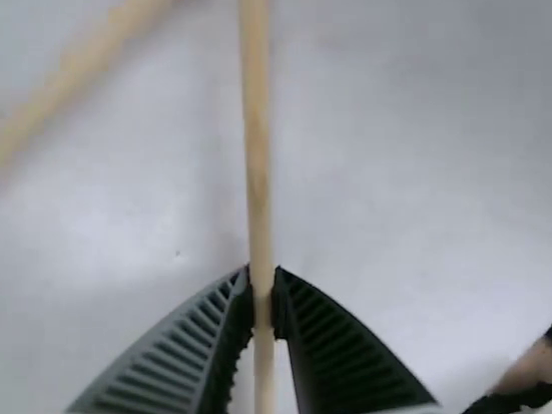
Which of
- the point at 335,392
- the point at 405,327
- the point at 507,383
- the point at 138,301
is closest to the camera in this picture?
the point at 335,392

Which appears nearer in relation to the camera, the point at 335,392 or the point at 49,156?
the point at 335,392

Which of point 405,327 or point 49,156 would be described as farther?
point 405,327

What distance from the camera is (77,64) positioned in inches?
3.97

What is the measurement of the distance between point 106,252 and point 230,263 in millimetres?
35

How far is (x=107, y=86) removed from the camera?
0.342 feet

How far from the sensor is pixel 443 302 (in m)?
0.157

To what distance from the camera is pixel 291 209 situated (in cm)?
12.9

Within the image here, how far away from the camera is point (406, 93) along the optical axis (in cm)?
11.6

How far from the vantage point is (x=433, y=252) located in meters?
0.145

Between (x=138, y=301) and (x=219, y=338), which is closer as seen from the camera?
(x=219, y=338)

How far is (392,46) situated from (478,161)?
0.148 feet

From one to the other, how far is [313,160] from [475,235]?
6.2 centimetres

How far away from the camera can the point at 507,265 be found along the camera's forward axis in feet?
0.502

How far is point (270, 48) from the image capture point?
10.5 cm

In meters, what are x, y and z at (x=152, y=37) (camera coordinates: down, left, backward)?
(-0.037, 0.027, -0.100)

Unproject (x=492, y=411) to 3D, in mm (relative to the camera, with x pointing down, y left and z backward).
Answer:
(82, -87, -182)

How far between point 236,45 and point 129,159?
0.039 m

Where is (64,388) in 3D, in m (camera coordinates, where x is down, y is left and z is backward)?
(0.059, 0.069, -0.151)

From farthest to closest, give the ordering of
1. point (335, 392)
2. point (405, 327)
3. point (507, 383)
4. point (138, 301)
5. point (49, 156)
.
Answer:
point (507, 383) > point (405, 327) > point (138, 301) > point (49, 156) > point (335, 392)

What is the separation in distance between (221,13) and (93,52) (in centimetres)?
2.9

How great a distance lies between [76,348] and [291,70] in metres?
0.106

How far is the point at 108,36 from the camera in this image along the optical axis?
9.9 cm
